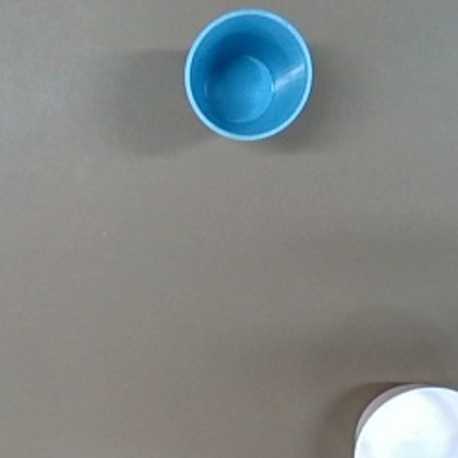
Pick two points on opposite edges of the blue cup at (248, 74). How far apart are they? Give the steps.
True size: about 9.1 cm
Edge pixels: (248, 10), (248, 139)
Apparent size = 139 - 10 = 129 px
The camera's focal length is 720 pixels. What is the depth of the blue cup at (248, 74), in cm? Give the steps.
Distance = focal length * true size / apparent size = 720 * 9.1 / 129 = 50.8 cm
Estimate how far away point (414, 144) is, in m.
0.576
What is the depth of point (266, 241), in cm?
59.3
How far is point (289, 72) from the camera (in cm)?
53.1
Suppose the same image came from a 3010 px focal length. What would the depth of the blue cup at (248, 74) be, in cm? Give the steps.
Distance = focal length * true size / apparent size = 3010 * 9.1 / 129 = 212.3 cm
